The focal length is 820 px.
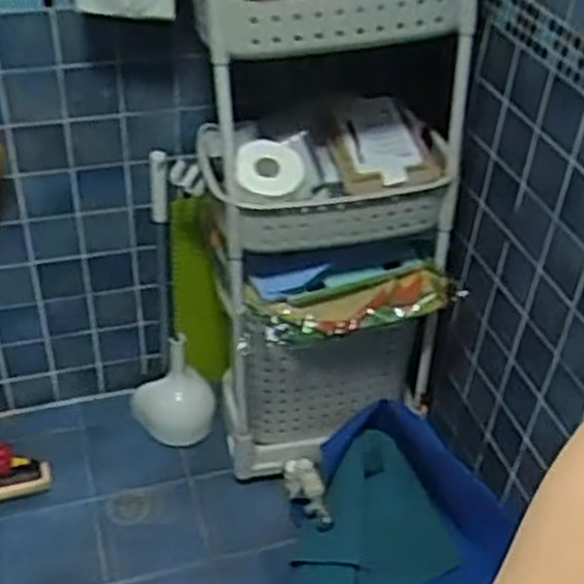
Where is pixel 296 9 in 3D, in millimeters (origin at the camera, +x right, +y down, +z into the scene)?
(6, -392, 1140)

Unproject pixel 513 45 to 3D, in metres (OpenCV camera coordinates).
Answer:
(0.366, -0.409, 1.368)

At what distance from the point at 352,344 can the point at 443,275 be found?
21.5cm

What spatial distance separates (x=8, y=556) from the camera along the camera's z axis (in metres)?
1.537

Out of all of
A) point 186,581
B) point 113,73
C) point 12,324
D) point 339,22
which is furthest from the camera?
point 12,324

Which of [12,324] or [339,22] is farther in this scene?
[12,324]

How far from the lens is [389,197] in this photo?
4.322 feet

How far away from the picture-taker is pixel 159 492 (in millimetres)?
1680

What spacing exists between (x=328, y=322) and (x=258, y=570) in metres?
0.508

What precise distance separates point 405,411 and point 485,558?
1.037ft

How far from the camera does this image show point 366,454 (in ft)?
5.280

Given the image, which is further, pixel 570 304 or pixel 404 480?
pixel 404 480

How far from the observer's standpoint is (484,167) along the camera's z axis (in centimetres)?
149.2

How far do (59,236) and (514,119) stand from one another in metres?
0.870

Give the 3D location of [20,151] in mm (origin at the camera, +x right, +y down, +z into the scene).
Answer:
(-491, -253, 1468)

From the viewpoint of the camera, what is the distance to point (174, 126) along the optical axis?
1493 millimetres

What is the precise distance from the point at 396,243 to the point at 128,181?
20.70 inches

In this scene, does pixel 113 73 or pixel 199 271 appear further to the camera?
pixel 199 271

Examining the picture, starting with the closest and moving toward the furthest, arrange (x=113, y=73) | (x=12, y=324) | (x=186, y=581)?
(x=113, y=73), (x=186, y=581), (x=12, y=324)

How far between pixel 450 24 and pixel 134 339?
95.4 centimetres

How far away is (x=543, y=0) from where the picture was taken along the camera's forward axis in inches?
49.95

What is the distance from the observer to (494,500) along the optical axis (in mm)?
1571

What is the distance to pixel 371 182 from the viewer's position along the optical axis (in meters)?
1.347
